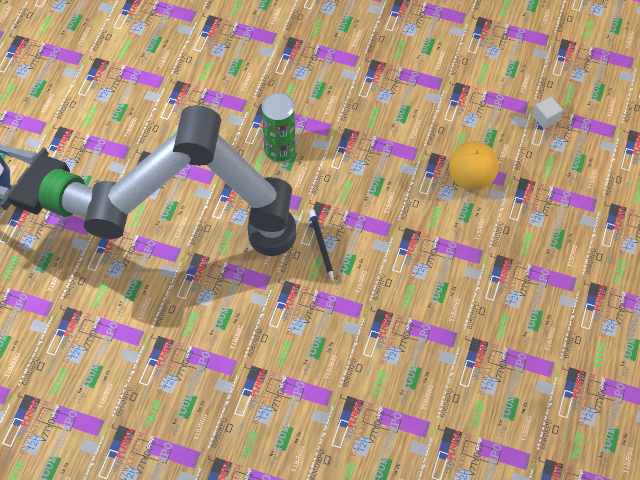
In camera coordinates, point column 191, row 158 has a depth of 1.73 m.
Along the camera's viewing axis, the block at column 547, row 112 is 2.06 m out.
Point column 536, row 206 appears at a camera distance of 2.01 m.
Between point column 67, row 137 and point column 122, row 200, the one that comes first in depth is point column 122, row 200.
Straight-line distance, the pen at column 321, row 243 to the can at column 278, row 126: 0.20 m.
